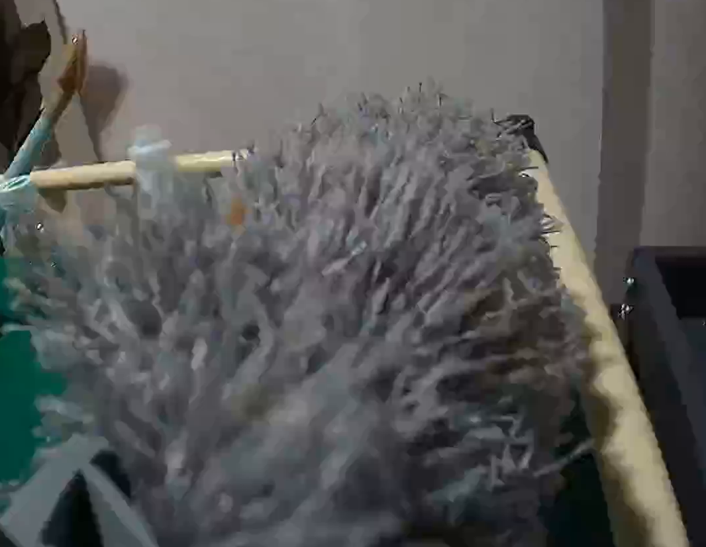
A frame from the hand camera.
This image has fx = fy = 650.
In this picture, how far from the camera is pixel (x=151, y=51) (m)?
1.61 metres.
In this picture, how far from the camera is pixel (x=209, y=158) (m)?
0.66 metres.
Under 0.7 metres from the camera, pixel (x=628, y=35)?
No.
Looking at this photo, is pixel (x=29, y=440) farther from the camera than pixel (x=104, y=4)?
No.
